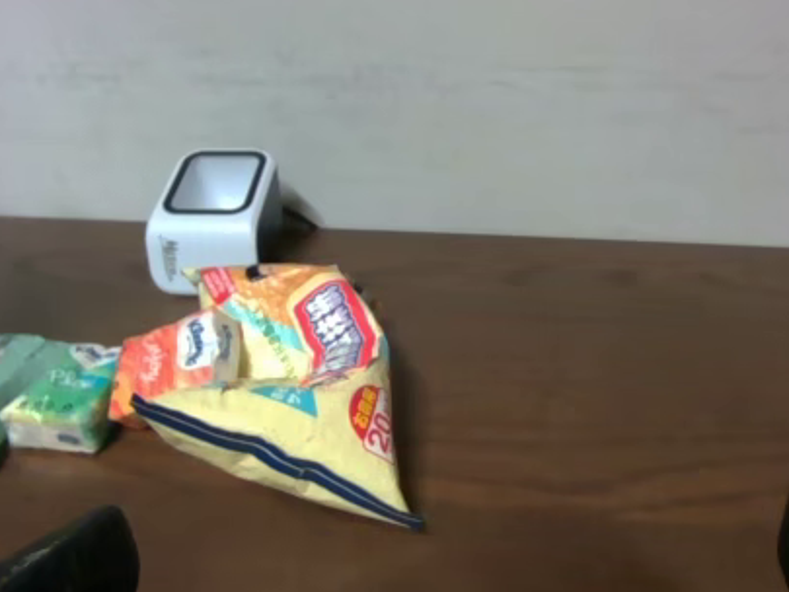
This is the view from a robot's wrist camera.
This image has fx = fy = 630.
[request] Estimate depth: the snack bag at 187,355. Measure in millimetres. A rough figure will do.
[reply] The snack bag at 187,355 sits 348 millimetres from the camera.
[request] how much further does the gripper need to advance to be level with the chip bag at 291,429
Measure in millimetres. A rough figure will do.
[reply] Measured along the approach axis, the fingertips are short of the chip bag at 291,429 by 161 millimetres.
[request] gripper to the snack bag at 187,355: go left or go right?
[reply] For alignment with the snack bag at 187,355, the direction of travel is left.
